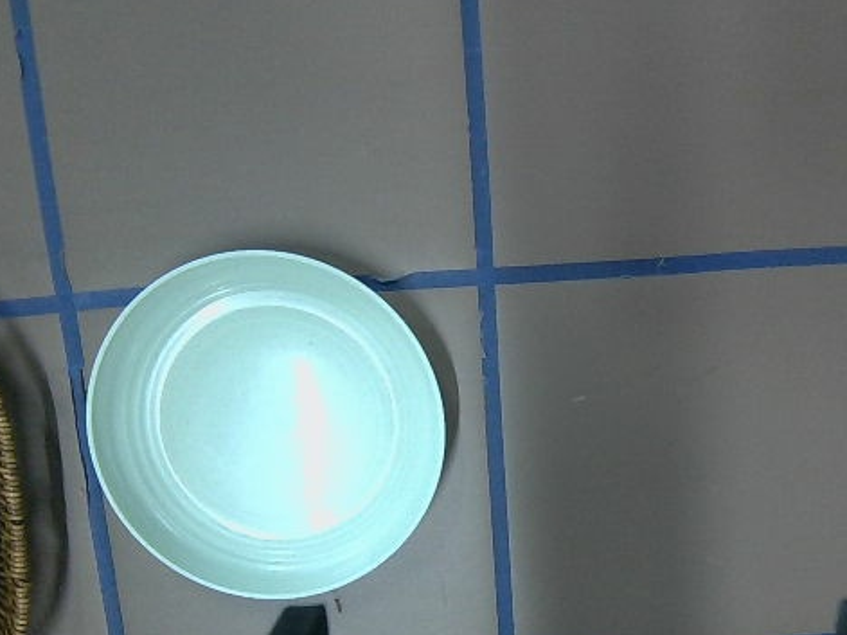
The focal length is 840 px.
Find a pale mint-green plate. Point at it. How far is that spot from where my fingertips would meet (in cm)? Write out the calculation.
Where the fingertips would meet: at (580, 625), depth ≈ 15.9 cm
Pale mint-green plate: at (263, 411), depth ≈ 48.4 cm
Ahead = object depth − fingertip depth = 48.4 − 15.9 = 32.5 cm
Right of the fingertips ≈ -15.9 cm
Down from the fingertips ≈ -4.5 cm
Total distance = √(ahead² + right² + down²) = √(32.5² + (-15.9)² + (-4.5)²) = 36.5 cm
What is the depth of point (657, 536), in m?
0.509
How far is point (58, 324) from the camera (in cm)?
47.7
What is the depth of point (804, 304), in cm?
48.3
